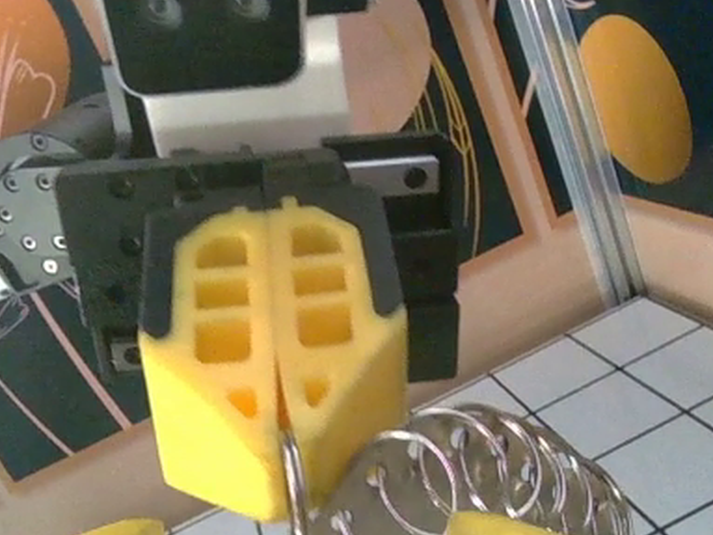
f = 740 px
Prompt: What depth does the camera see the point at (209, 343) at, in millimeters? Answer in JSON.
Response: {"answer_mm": 138}

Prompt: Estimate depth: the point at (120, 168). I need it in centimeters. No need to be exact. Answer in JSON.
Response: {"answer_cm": 17}

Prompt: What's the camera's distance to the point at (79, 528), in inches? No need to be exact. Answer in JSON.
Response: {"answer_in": 33}

